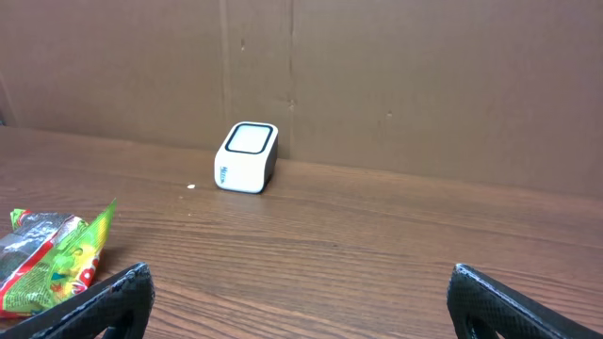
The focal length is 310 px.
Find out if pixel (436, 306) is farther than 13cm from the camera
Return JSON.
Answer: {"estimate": true}
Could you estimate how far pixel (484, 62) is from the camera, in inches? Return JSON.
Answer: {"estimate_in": 20.0}
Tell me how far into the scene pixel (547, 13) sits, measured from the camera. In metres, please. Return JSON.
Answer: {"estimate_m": 0.464}
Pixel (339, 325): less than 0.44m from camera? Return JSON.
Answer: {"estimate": true}
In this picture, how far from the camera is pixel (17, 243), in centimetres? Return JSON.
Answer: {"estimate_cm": 30.7}
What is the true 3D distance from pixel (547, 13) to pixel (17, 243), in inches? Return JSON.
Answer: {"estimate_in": 29.6}
